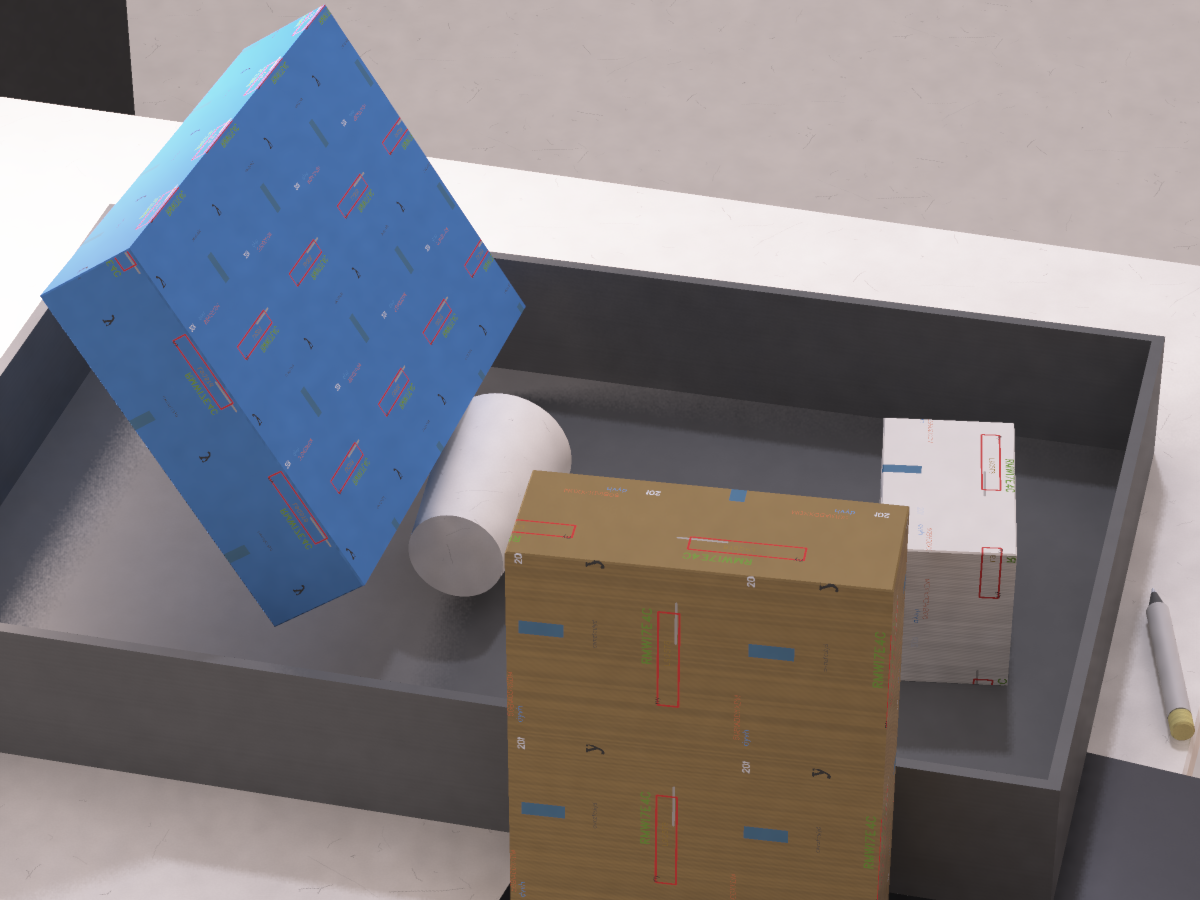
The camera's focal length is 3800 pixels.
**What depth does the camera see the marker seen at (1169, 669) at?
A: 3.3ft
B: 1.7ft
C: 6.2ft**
C

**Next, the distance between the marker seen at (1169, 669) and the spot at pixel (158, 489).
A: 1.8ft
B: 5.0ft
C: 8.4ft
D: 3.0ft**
A

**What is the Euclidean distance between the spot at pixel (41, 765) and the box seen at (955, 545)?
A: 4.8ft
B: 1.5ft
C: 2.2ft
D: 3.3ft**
B

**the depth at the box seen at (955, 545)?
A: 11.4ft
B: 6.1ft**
B

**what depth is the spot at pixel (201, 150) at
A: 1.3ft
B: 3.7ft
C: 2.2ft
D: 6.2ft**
D

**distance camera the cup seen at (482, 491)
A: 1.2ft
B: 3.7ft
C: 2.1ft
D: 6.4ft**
D

